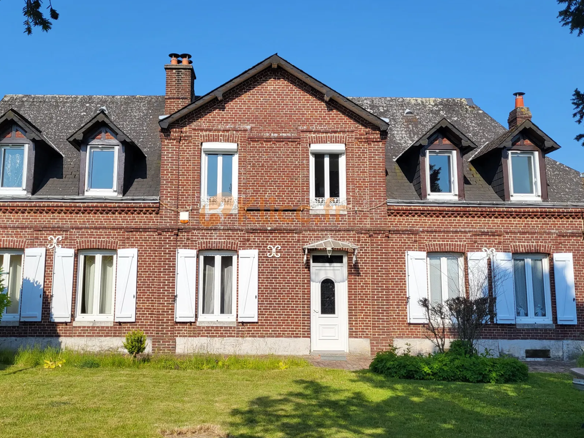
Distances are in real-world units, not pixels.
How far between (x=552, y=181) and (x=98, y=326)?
13237 mm

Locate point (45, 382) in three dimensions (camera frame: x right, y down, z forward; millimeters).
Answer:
(-4478, 2957, 9204)

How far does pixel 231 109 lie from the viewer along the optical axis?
44.7ft

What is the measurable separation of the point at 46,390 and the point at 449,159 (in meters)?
11.3

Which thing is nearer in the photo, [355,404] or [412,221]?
[355,404]

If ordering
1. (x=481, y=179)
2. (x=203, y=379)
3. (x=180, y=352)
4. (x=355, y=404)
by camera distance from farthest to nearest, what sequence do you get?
(x=481, y=179), (x=180, y=352), (x=203, y=379), (x=355, y=404)

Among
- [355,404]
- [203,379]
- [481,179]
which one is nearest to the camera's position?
[355,404]

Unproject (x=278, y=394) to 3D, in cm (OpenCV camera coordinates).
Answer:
(-23, 295, 869)

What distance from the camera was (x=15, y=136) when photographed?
1339 centimetres

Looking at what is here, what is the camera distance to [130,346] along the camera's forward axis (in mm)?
12030

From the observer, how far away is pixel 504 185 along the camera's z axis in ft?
46.9

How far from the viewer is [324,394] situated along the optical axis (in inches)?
342

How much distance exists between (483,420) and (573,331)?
8.05m

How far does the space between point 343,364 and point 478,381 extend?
9.55 feet

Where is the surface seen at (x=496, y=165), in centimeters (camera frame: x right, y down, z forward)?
(579, -153, 1472)

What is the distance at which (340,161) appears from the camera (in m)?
13.8

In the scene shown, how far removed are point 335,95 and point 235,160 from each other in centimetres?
316

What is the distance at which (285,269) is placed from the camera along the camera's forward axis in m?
13.1

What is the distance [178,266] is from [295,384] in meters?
4.85

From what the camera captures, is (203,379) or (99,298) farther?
(99,298)

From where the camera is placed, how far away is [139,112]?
16281 mm

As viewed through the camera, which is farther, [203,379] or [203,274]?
[203,274]

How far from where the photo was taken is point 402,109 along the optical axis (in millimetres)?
17466
